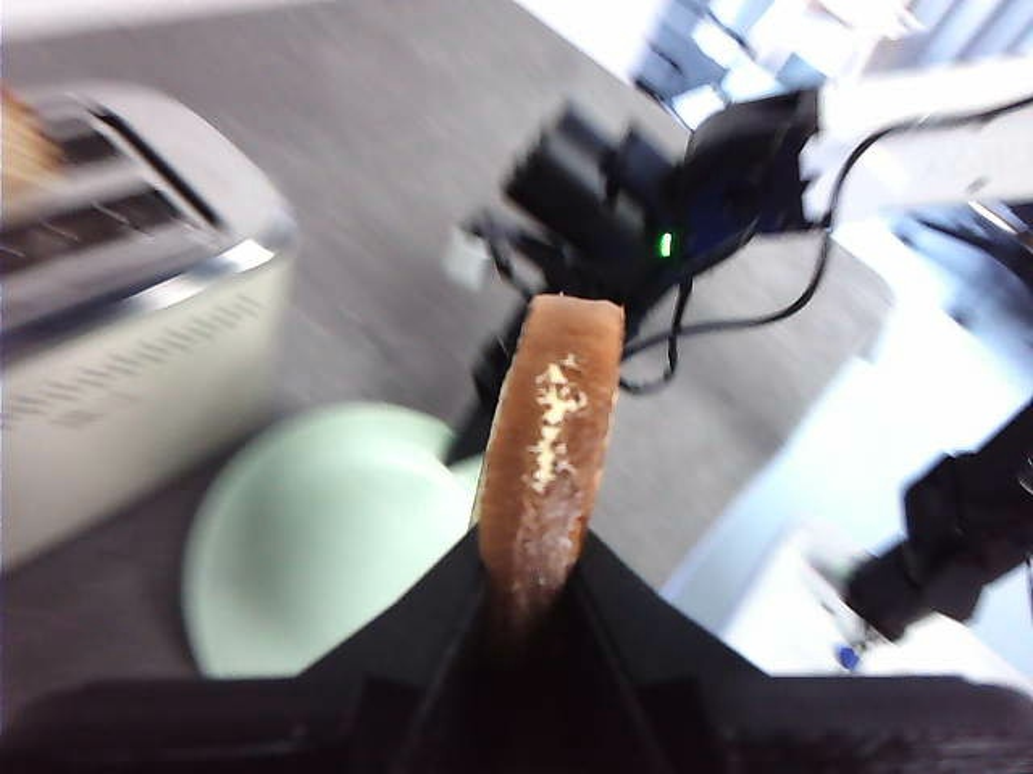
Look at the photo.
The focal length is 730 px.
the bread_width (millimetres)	16
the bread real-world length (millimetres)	54
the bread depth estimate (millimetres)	99
